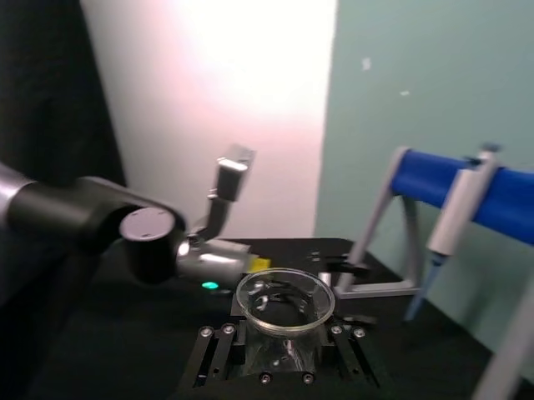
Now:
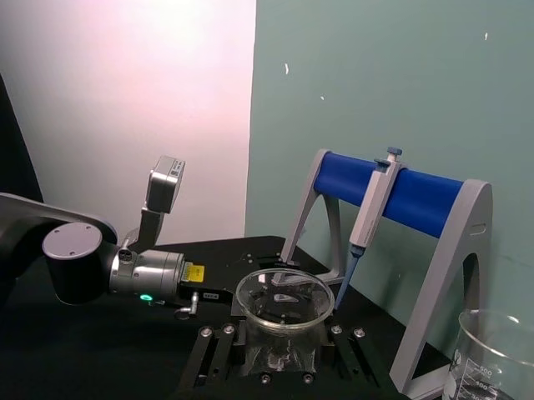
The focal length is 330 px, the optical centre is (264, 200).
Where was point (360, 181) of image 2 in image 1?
[445, 180]
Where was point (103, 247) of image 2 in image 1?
[173, 233]
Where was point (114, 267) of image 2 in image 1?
[182, 252]
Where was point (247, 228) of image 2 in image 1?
[317, 229]
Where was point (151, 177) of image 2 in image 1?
[219, 165]
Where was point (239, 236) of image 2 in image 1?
[307, 236]
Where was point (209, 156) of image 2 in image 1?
[281, 153]
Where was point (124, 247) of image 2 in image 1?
[192, 234]
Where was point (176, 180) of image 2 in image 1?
[245, 168]
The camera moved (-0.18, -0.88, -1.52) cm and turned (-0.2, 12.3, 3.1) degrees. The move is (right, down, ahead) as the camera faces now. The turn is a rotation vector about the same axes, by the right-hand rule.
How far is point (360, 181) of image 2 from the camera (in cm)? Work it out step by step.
Match in image 1: (445, 180)
Lens distortion: small
Without the rotation = (445, 180) rotated by (0.2, -12.3, -3.1) degrees = (360, 173)
Disparity in y = 173 - 181 = -8 px, too small to triangulate
Depth ≈ 48.6 cm
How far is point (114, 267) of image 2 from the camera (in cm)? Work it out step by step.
Match in image 1: (182, 252)
Lens distortion: small
Without the rotation = (182, 252) rotated by (0.2, -12.3, -3.1) degrees = (105, 262)
Disparity in x = 105 - 114 = -9 px, too small to triangulate
Depth ≈ 36.2 cm
